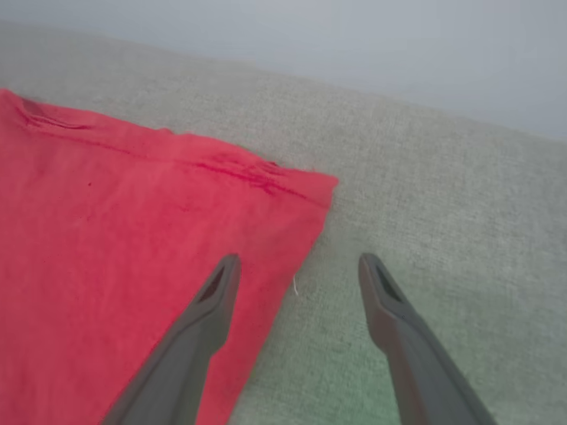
Question: From the camera, how far is the spot at (1,370) (centimetres)?
Answer: 14.1

Question: Looking at this photo, what's the depth of the spot at (82,128) (centimetres)?
Answer: 21.1

Question: Depth reading at the spot at (542,332) (centimetres)?
Answer: 14.7

Question: Which is closer to the camera if you compare the spot at (305,110) and the spot at (174,202)?
Answer: spot at (174,202)

